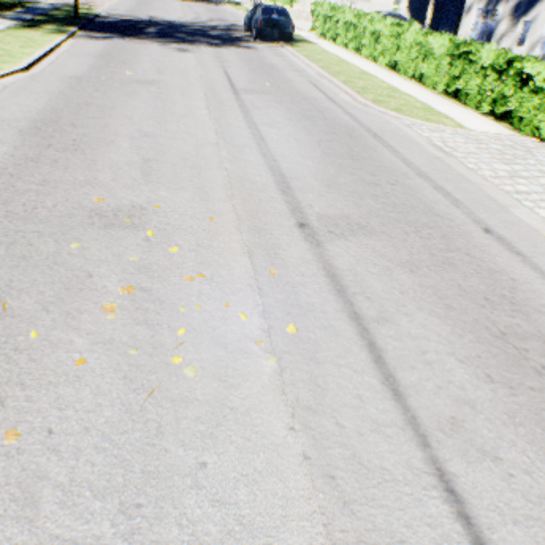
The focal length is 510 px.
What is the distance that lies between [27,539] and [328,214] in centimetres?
508

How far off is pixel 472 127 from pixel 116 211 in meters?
9.70

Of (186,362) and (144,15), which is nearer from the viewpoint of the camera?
(186,362)

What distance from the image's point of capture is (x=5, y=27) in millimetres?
17010

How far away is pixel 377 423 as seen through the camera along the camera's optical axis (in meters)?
3.84

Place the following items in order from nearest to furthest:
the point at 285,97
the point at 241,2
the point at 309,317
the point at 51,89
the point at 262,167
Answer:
the point at 309,317
the point at 262,167
the point at 51,89
the point at 285,97
the point at 241,2

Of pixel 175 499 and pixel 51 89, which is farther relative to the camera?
pixel 51 89

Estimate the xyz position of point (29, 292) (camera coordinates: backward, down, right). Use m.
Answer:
(-4.60, 0.16, -2.19)

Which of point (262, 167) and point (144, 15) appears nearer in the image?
point (262, 167)

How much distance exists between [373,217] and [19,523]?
539cm

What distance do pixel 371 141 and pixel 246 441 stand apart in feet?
26.7

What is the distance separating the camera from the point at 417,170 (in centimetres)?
905

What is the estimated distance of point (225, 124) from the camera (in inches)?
398

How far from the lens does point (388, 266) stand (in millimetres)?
5862

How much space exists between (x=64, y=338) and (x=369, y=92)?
12989 mm

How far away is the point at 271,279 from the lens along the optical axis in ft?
17.5

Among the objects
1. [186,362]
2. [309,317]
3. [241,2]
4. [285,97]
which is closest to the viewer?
[186,362]

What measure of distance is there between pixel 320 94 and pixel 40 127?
8.30 m

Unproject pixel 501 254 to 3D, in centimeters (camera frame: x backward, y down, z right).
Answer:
(-652, -27, 292)

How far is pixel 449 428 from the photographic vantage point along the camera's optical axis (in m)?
3.89

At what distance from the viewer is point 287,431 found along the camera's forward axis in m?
3.67

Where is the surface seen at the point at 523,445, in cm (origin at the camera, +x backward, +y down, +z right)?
(-384, 122, 181)

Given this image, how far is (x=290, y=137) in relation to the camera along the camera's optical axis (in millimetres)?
9892
